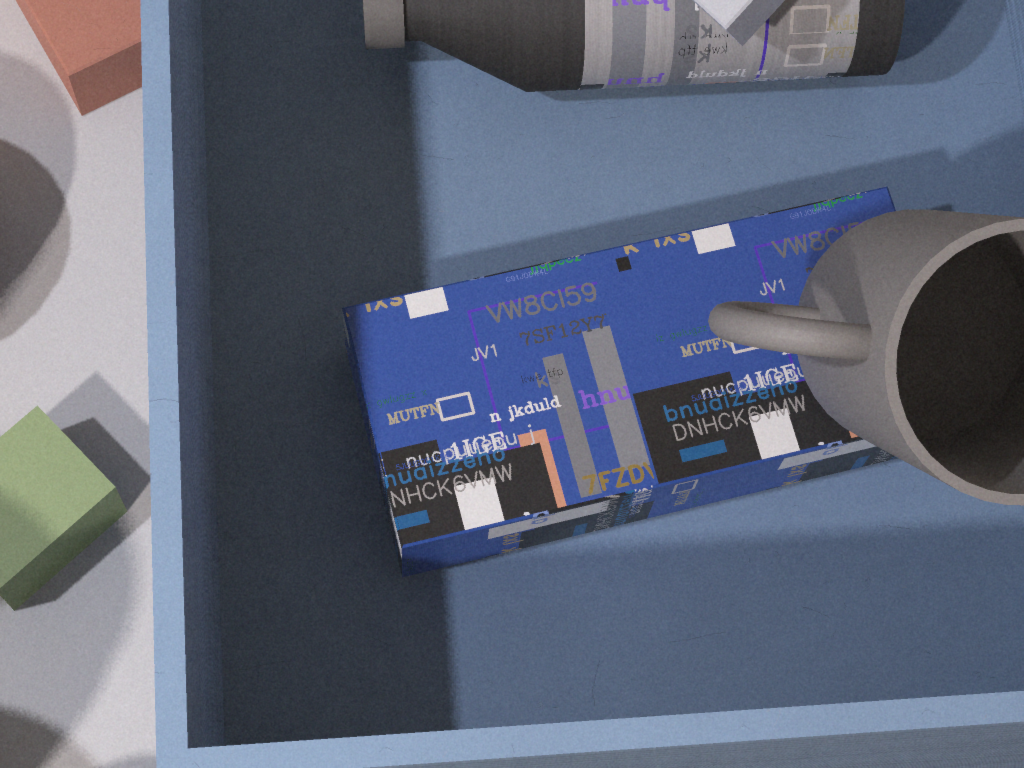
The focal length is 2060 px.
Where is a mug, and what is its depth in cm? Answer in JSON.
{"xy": [936, 349], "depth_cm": 63.5}
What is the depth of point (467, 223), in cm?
69.9
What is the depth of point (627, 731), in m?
0.528
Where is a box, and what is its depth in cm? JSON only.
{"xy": [594, 388], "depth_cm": 64.1}
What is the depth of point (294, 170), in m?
0.702
